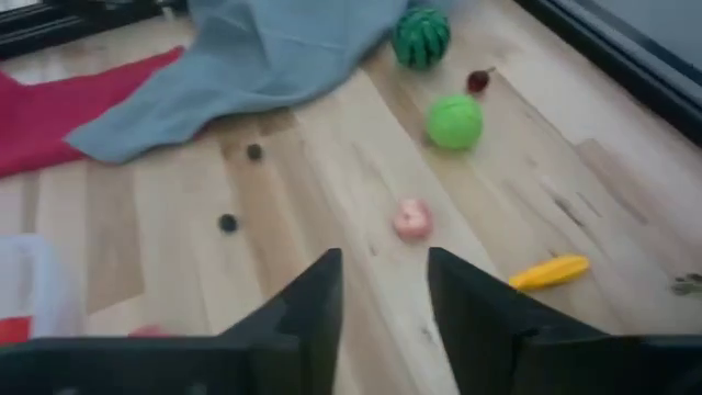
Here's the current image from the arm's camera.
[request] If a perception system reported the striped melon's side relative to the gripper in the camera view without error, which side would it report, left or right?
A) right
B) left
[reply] A
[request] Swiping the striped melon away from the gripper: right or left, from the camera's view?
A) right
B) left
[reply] A
